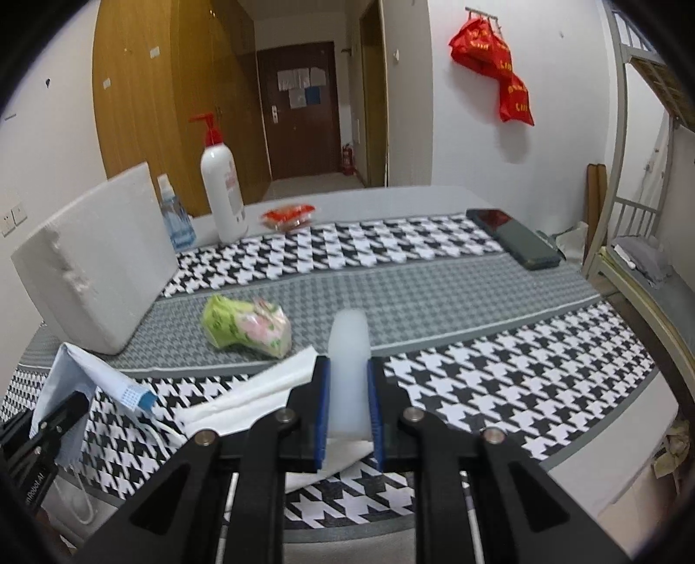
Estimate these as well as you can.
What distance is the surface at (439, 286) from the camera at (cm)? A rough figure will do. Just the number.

26

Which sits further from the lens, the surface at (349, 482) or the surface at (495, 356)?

surface at (495, 356)

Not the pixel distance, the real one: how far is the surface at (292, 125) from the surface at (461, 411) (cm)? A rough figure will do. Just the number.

391

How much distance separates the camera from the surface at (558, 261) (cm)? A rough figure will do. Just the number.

27

